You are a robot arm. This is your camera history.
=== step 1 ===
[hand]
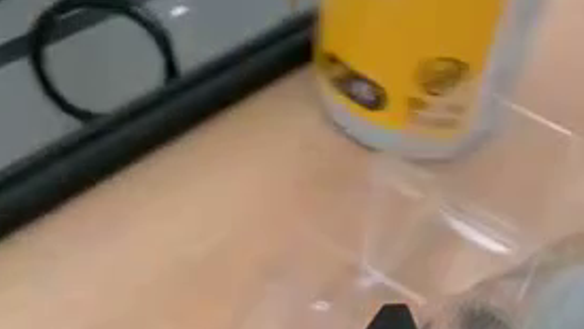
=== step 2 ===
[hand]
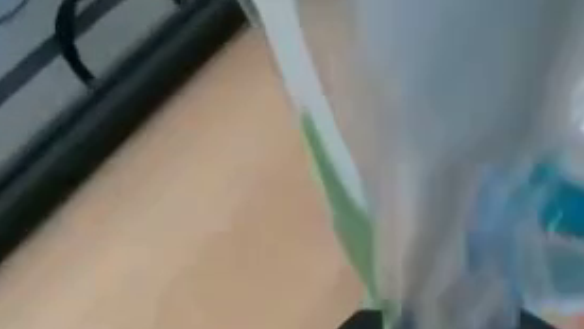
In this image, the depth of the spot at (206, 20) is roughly 30.6 cm.
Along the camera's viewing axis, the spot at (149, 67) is 29.4 cm out.
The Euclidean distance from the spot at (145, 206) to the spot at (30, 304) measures 5.4 cm.
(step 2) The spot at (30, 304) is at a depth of 26.0 cm.
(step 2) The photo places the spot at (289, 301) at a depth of 23.8 cm.
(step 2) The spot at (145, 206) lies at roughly 27.5 cm from the camera.
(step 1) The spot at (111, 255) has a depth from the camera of 31.1 cm.
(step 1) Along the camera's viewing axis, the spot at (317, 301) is 29.7 cm out.
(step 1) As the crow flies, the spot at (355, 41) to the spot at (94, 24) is 147.8 cm.
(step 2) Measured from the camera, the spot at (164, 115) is 30.1 cm away.
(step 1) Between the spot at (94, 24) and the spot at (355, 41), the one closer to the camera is the spot at (355, 41).
